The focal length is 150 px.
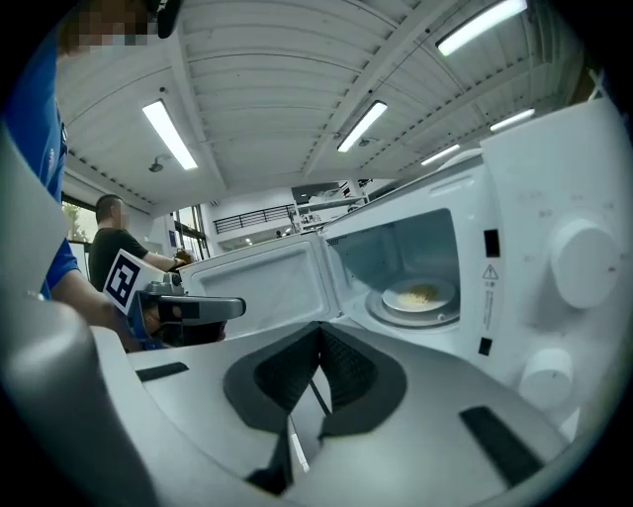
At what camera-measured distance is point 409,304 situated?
0.838ft

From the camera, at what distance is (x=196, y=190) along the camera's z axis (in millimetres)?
2526

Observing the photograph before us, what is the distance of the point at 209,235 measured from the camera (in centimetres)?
380.6

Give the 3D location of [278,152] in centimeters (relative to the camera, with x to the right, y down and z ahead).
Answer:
(-73.9, -182.6, 245.1)

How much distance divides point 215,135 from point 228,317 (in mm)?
2542

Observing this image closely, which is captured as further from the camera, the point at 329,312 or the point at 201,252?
the point at 201,252

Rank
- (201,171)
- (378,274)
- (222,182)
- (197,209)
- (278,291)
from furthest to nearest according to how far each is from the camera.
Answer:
(197,209), (222,182), (201,171), (378,274), (278,291)

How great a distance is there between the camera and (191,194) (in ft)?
8.322

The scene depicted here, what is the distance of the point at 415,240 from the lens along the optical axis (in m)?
0.389

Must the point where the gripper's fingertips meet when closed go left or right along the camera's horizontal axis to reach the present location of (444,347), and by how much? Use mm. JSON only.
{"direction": "right", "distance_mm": 171}

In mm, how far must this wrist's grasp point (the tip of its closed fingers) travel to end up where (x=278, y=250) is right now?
247

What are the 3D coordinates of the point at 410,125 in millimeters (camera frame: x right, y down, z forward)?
(1873, -2512, 2191)

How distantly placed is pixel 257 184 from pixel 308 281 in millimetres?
3438

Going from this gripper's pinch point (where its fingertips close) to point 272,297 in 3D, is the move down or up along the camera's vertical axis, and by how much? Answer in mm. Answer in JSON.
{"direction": "down", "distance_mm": 60}

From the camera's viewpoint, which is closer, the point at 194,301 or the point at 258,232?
the point at 194,301

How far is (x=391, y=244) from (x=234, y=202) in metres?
4.556

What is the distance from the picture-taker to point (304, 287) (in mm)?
358

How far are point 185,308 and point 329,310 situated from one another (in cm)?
31.0

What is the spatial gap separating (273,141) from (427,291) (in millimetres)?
2827

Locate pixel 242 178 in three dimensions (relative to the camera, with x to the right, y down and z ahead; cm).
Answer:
(-167.1, -158.1, 293.5)

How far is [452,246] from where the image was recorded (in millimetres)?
290

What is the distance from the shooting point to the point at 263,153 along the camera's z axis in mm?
2378

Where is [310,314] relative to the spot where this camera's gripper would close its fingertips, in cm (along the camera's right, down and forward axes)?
(-1.3, 10.8, 24.7)

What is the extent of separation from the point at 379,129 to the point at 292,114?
5.663 feet

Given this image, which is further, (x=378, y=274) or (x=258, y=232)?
(x=258, y=232)

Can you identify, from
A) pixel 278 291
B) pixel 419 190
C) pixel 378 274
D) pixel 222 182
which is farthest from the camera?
pixel 222 182

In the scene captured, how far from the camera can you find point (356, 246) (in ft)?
1.308
